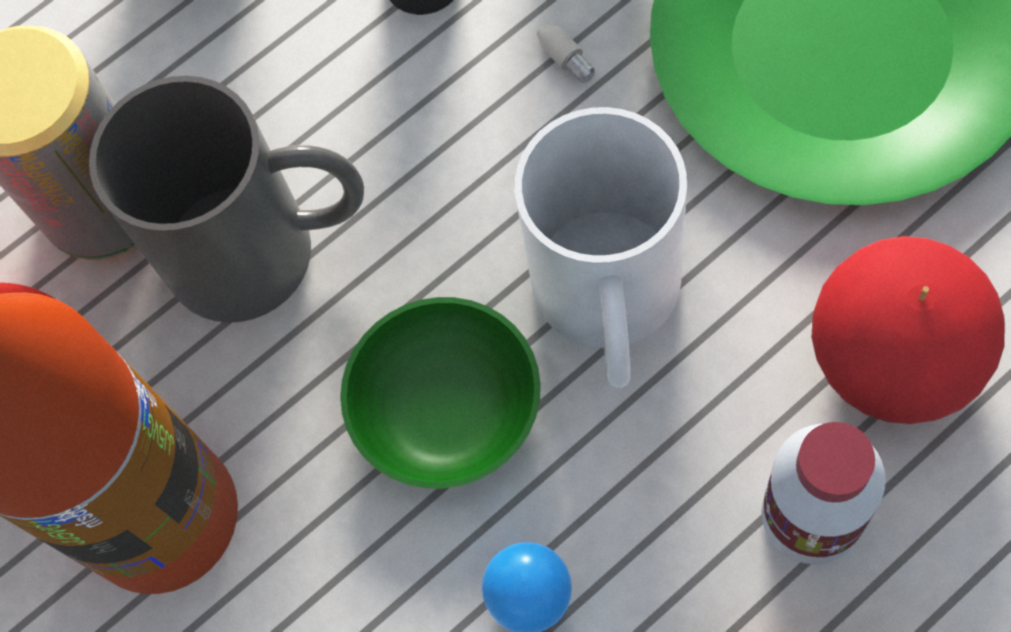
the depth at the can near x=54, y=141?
65.5 centimeters

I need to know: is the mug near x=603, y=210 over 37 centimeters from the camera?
yes

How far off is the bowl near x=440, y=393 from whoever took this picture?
71.8 centimeters

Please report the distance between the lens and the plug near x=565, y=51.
76.9 centimeters

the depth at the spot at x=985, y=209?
73.2 centimeters

